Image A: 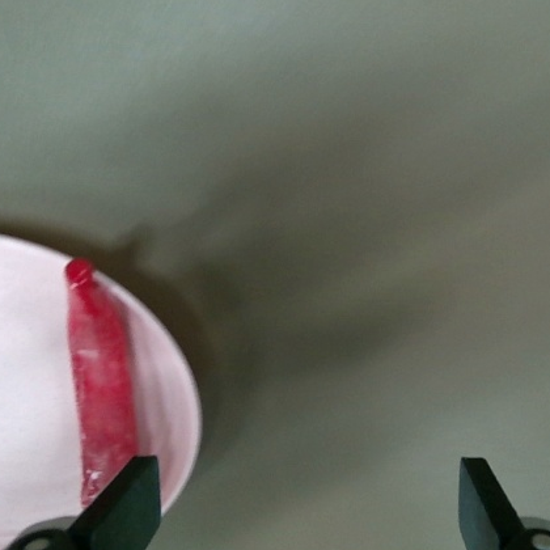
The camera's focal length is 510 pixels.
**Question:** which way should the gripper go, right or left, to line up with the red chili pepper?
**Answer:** Left

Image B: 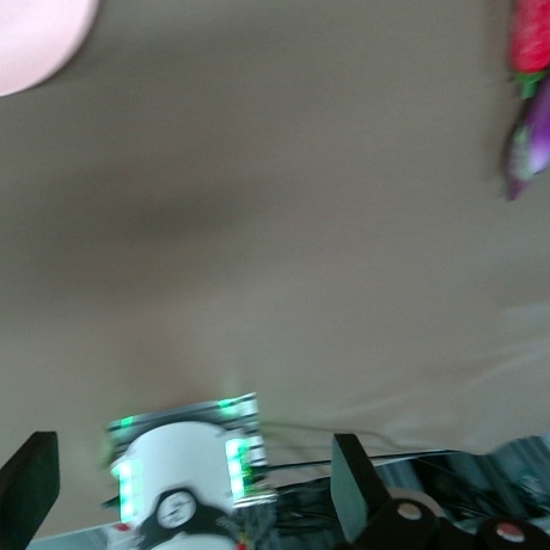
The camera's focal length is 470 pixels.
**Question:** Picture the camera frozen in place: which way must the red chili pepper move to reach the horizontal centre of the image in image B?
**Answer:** Left

